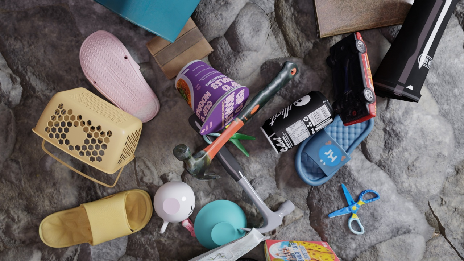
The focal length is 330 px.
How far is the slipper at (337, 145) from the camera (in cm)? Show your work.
Edge pixels: (305, 182), (373, 118)
Real size across the view ≈ 20.5 cm
Apparent size = √((373 - 305)² + (182 - 118)²) = 93 px
Distance = focal length · real size / apparent size = 330 · 20.5 / 93 = 72.7 cm
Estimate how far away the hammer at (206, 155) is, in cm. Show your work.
Edge pixels: (179, 160), (298, 68)
Real size across the view ≈ 31.1 cm
Apparent size = √((298 - 179)² + (160 - 68)²) = 150 px
Distance = focal length · real size / apparent size = 330 · 31.1 / 150 = 68.4 cm
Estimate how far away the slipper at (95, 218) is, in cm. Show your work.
Edge pixels: (41, 240), (152, 204)
Real size across the view ≈ 25.9 cm
Apparent size = √((152 - 41)² + (240 - 204)²) = 117 px
Distance = focal length · real size / apparent size = 330 · 25.9 / 117 = 73.1 cm
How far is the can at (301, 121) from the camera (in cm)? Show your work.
Edge pixels: (268, 141), (329, 102)
Real size across the view ≈ 15.5 cm
Apparent size = √((329 - 268)² + (141 - 102)²) = 72 px
Distance = focal length · real size / apparent size = 330 · 15.5 / 72 = 71.0 cm
